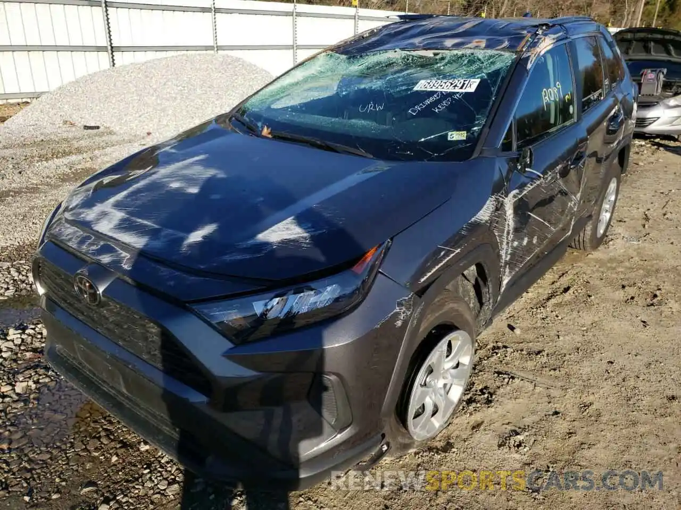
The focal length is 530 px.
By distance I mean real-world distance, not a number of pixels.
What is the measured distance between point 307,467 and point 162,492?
2.65ft

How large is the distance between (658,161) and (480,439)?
706 centimetres

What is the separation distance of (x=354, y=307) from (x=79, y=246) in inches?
45.4

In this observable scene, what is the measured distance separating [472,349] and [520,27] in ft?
6.86

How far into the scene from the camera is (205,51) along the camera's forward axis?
1397 cm

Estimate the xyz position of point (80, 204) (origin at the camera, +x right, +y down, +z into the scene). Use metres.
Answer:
(-1.20, -0.23, 2.45)

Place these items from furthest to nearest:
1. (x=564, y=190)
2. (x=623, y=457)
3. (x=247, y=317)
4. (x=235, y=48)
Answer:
(x=235, y=48) → (x=564, y=190) → (x=623, y=457) → (x=247, y=317)

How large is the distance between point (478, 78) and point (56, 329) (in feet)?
8.09

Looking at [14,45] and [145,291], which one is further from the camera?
[14,45]

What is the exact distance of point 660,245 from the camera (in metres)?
4.96

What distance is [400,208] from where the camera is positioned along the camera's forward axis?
2.17 metres

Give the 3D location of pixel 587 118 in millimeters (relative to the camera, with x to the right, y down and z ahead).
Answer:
(1717, -952, 3711)

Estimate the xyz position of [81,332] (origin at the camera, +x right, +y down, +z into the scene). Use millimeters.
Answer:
(-1042, 312, 2150)

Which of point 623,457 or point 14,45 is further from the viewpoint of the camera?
point 14,45

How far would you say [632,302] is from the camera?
4012 millimetres

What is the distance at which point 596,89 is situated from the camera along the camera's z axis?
13.3 feet

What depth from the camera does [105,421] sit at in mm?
2645

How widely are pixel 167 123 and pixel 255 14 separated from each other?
725 centimetres

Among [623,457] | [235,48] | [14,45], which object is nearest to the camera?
[623,457]

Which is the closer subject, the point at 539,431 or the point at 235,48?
the point at 539,431

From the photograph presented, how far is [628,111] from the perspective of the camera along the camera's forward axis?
460 cm

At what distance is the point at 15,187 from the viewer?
587 cm

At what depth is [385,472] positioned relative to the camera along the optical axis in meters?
2.46
